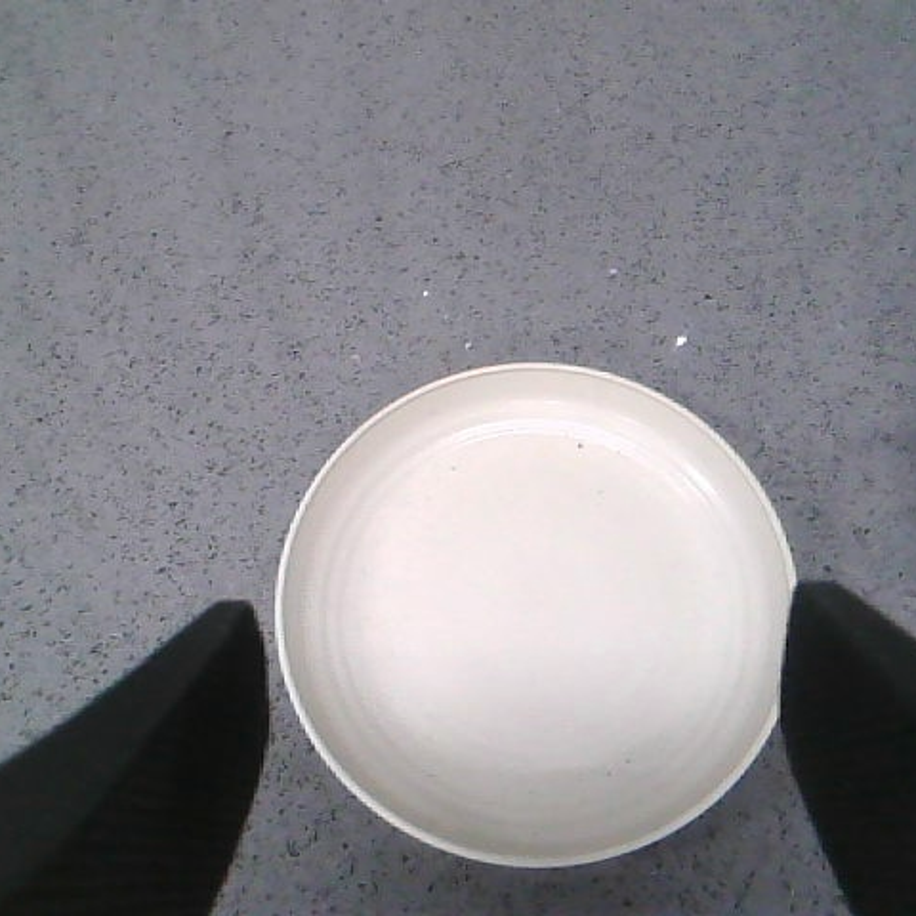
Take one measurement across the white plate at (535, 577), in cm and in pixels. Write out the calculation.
Real size ≈ 19.3 cm
Edge pixels: (498, 861), (564, 367)
Size in pixels = √((564 − 498)² + (861 − 367)²) = 498 px
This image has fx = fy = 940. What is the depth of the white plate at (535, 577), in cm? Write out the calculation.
Depth = focal length × real size ÷ size in pixels = 940 × 19.3 ÷ 498 = 36.4 cm
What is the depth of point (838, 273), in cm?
46.9
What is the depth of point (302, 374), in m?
0.435
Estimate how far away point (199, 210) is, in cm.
49.0
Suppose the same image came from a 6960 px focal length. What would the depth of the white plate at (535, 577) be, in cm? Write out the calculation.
Depth = focal length × real size ÷ size in pixels = 6960 × 19.3 ÷ 498 = 269.7 cm
